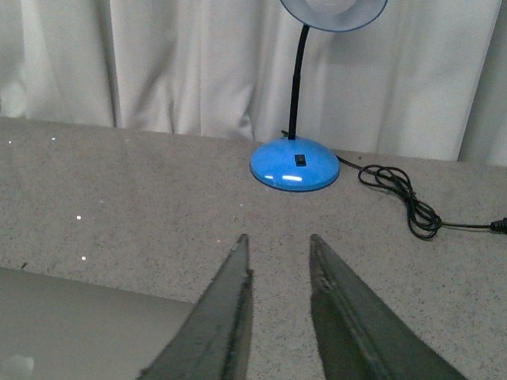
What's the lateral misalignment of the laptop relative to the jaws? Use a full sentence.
The left/right gap between the gripper fingers and the laptop measures 9.2 inches left.
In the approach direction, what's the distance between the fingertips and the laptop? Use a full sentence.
For the fingertips to be even with the laptop, the arm must advance 6.4 inches.
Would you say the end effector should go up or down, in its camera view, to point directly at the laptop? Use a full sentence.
For the fingers to point right at the laptop, the wrist-cam view says move down.
